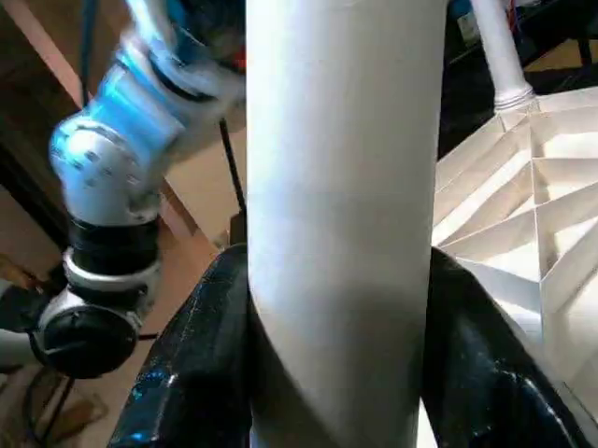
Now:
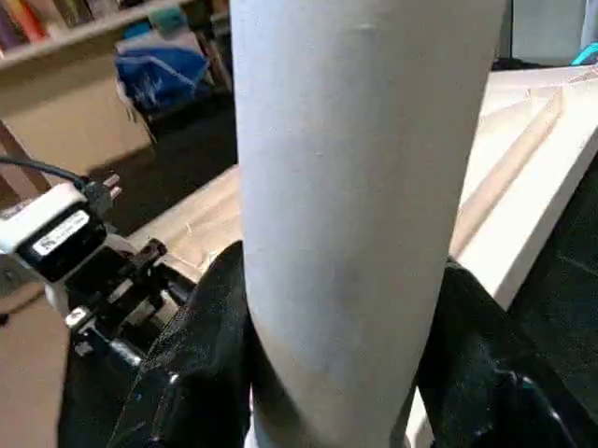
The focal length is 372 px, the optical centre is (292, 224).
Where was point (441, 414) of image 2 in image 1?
on the gripper
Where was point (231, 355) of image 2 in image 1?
on the gripper
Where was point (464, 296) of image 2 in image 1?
on the gripper
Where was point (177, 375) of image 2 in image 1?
on the gripper
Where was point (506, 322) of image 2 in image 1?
on the gripper
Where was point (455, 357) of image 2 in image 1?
on the gripper
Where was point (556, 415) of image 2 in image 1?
on the gripper
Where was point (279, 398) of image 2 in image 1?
on the gripper
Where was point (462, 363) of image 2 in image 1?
on the gripper
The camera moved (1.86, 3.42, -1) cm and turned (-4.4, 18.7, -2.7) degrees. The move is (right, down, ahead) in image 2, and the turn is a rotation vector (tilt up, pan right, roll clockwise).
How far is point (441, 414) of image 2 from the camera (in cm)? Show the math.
In image 1: it moves with the camera, so can't triangulate
Depth by eye: about 6.9 cm
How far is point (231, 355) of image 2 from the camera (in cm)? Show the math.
In image 1: it moves with the camera, so can't triangulate
Depth by eye: about 6.0 cm
